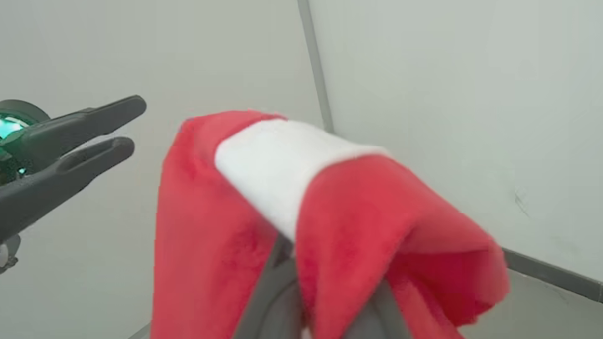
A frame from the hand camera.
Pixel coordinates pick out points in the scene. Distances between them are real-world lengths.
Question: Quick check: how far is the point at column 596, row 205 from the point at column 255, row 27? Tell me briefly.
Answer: 75.1 cm or so.

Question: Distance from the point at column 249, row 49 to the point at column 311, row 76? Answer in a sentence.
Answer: I get 19.9 cm.

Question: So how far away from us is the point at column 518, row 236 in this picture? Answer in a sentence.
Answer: I'd estimate 80.1 cm.

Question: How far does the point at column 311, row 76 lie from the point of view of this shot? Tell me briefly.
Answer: Somewhere near 108.4 cm.

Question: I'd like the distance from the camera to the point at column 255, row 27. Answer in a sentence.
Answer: The camera is 94.5 cm from the point at column 255, row 27.

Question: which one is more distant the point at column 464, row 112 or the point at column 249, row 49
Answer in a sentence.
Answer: I think the point at column 249, row 49.

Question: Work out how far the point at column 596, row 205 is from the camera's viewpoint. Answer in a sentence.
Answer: I'd say 67.4 cm.

